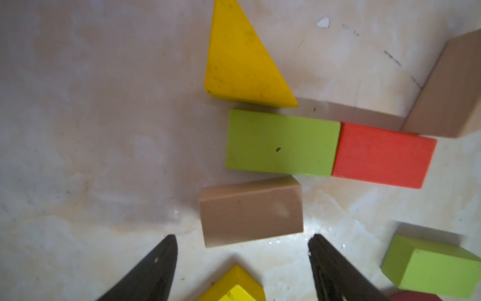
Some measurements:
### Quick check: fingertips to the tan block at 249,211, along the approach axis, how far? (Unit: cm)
0.9 centimetres

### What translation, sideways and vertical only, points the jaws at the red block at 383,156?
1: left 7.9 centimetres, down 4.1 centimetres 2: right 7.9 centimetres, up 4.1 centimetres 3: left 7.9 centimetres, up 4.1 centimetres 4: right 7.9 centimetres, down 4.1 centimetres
2

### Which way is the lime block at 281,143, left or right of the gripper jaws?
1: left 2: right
2

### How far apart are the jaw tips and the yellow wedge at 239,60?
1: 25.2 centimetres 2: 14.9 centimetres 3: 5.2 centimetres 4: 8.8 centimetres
4

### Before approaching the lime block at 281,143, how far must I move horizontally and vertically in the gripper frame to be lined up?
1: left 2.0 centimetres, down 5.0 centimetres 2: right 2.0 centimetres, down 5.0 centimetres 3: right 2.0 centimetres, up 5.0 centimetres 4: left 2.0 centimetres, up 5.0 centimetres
3

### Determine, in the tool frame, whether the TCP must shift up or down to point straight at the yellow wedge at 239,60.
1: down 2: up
2

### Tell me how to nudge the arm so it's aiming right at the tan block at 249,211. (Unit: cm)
right 0.4 centimetres, up 1.5 centimetres

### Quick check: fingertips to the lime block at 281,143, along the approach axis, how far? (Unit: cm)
1.9 centimetres

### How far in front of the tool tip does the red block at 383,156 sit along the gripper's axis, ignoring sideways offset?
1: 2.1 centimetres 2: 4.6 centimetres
1

